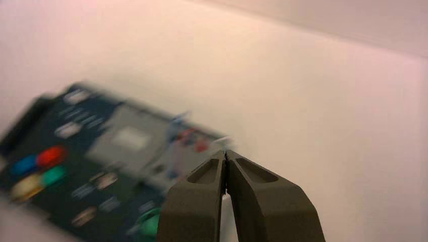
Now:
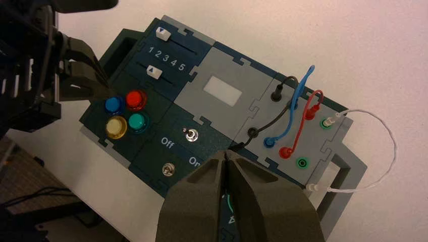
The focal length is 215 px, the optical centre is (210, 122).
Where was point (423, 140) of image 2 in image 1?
[294, 155]
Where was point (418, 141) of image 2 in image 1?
[291, 156]
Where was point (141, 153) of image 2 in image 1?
[57, 206]
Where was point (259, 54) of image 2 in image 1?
[169, 104]
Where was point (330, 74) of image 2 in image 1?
[225, 114]
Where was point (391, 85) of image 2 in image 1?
[268, 117]
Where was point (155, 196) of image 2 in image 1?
out of view
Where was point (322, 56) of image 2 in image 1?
[218, 101]
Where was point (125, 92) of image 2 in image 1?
[41, 150]
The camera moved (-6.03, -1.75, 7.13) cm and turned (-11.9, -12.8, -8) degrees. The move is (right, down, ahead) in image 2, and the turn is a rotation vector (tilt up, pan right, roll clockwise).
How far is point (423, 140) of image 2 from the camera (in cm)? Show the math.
Same point in image 1: (294, 155)
Lens distortion: small
With the camera's turn undone = (294, 155) rotated by (11.9, 12.8, 8) degrees = (351, 127)
Parallax in x = 351 - 423 = -72 px
Pixels from centre = 351 - 210 = 141 px
Depth = (focal length * move right - pixels from centre * move ahead) / parallax = (215 * (-6.03) - 141 * 7.13) / (-72) = (-1296.45 - 1005.33) / (-72) = -2301.78 / (-72) = 32.0 cm
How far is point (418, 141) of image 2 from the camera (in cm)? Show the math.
Same point in image 1: (291, 156)
Lens distortion: small
With the camera's turn undone = (291, 156) rotated by (11.9, 12.8, 8) degrees = (347, 128)
Parallax in x = 347 - 418 = -71 px
Pixels from centre = 347 - 210 = 137 px
Depth = (focal length * move right - pixels from centre * move ahead) / parallax = (215 * (-6.03) - 137 * 7.13) / (-71) = (-1296.45 - 976.81) / (-71) = -2273.26 / (-71) = 32.0 cm
